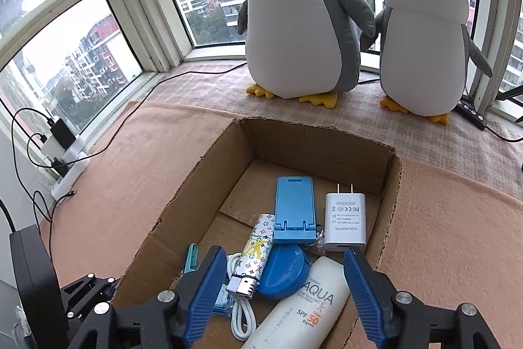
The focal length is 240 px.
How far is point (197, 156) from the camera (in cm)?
30.8
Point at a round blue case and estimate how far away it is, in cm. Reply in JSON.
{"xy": [283, 276], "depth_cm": 17.2}
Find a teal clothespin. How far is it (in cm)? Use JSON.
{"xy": [191, 258], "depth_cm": 21.1}
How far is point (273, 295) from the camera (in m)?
0.17
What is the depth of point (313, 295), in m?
0.16
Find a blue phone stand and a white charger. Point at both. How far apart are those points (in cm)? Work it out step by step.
Blue phone stand: at (294, 211), depth ~ 21.4 cm
White charger: at (345, 222), depth ~ 18.6 cm
Gap across the image ~ 4.2 cm
Depth gap = 21.4 - 18.6 = 2.8 cm
Total distance = sqrt(gap across the image**2 + depth gap**2) = sqrt(4.2**2 + 2.8**2) = 5.0 cm
